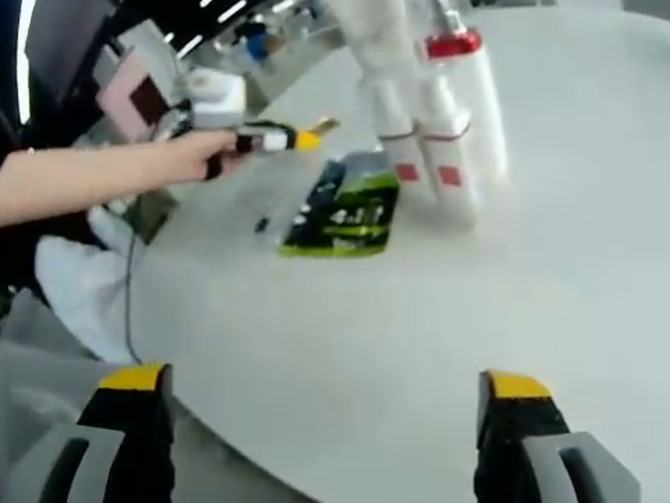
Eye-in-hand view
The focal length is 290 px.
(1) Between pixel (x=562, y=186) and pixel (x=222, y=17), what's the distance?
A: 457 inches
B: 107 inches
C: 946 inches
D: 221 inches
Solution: D: 221 inches
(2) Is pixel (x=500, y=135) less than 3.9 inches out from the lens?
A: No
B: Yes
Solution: A: No
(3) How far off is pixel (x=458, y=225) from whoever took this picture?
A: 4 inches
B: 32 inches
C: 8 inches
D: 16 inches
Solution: C: 8 inches
